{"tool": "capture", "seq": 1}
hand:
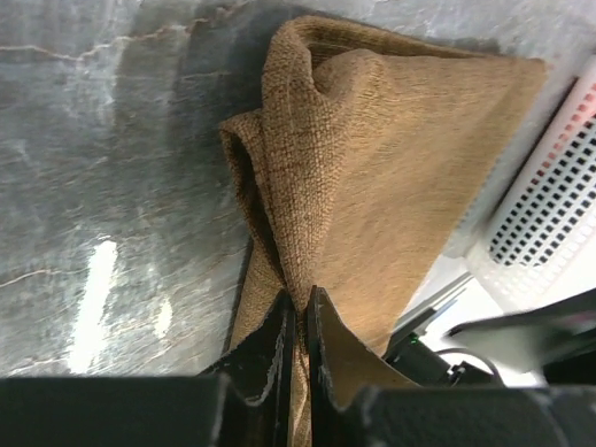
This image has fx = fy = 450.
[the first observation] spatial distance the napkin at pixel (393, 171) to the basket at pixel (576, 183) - 0.335 m.
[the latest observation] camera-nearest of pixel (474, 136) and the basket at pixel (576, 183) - Pixel (474, 136).
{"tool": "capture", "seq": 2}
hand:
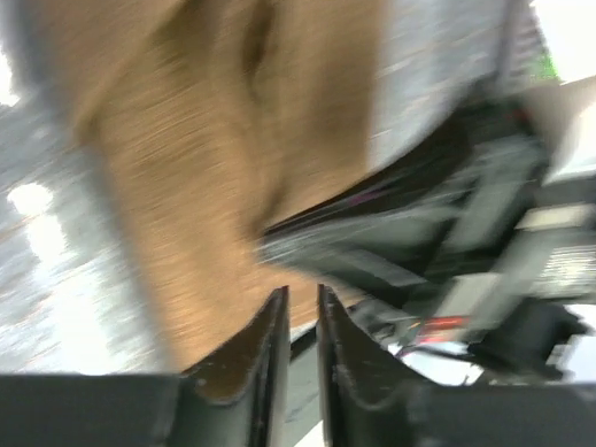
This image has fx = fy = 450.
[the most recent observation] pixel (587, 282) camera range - 0.176 m.
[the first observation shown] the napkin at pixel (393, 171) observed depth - 0.198 m.
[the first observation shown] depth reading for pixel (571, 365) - 0.219 m.
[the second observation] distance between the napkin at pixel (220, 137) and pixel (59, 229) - 0.074 m.
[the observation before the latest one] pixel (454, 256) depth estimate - 0.502 m.
